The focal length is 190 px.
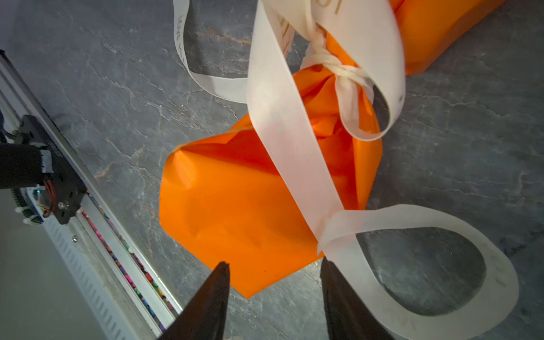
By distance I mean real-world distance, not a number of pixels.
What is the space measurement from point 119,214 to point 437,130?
14.18 inches

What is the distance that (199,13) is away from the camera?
0.697ft

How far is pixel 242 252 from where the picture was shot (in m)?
0.130

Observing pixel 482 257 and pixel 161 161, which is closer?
pixel 482 257

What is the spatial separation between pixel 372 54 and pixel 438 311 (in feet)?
0.566

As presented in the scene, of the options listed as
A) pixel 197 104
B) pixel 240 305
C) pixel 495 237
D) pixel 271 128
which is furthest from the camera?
pixel 197 104

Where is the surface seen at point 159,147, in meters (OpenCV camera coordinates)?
(-0.140, -0.018, 0.232)

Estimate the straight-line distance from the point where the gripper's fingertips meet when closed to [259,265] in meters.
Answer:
0.050

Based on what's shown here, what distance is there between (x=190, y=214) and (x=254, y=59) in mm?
88

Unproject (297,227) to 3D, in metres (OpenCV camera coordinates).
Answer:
(0.015, 0.041, 0.131)

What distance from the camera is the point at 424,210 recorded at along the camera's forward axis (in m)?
0.137

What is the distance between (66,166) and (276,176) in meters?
0.366

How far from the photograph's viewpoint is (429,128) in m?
0.140

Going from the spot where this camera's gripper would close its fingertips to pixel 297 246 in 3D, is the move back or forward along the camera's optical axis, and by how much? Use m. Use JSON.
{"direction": "forward", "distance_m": 0.040}

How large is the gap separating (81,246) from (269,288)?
29.7 centimetres

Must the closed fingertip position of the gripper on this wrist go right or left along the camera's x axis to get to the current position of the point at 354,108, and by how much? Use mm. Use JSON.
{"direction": "right", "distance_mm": 44}

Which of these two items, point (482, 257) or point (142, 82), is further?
point (142, 82)

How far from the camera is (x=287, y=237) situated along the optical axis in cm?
13.2

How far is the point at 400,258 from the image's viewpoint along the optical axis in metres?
0.146

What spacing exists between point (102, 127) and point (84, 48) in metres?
0.122

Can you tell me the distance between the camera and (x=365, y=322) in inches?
2.35

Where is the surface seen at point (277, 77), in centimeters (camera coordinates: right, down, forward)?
(0.1, -3.7, 8.7)

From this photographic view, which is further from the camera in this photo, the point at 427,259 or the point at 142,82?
the point at 142,82

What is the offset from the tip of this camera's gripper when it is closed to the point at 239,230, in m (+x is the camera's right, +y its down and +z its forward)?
(-0.022, -0.010, 0.030)

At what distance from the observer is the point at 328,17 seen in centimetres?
9.9

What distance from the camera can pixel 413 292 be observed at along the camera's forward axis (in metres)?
0.143

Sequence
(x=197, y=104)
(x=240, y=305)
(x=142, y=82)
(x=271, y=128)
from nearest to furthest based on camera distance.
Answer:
(x=271, y=128), (x=240, y=305), (x=197, y=104), (x=142, y=82)
